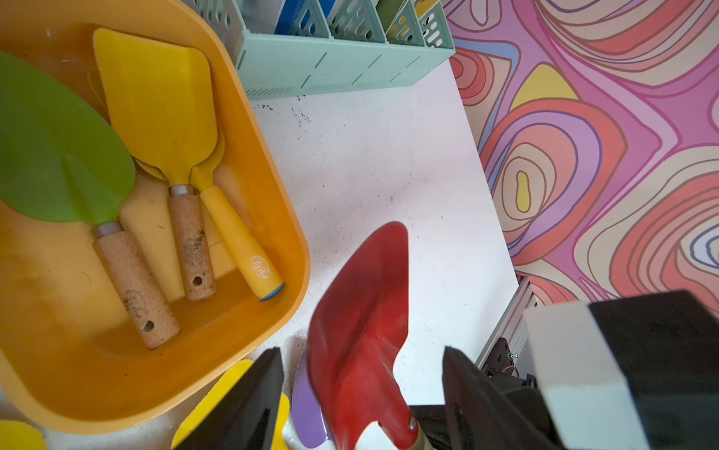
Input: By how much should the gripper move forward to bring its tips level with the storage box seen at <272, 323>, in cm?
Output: Around 7.8 centimetres.
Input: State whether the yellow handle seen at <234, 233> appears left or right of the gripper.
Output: Left.
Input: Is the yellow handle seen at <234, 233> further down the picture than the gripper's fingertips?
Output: No.
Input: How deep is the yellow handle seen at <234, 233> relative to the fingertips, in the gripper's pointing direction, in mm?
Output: Around 121 millimetres.
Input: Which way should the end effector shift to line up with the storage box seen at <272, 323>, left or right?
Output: Left.
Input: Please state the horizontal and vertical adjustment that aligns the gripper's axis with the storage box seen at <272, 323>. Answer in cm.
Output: 6.8 centimetres to the left; 6.6 centimetres down.
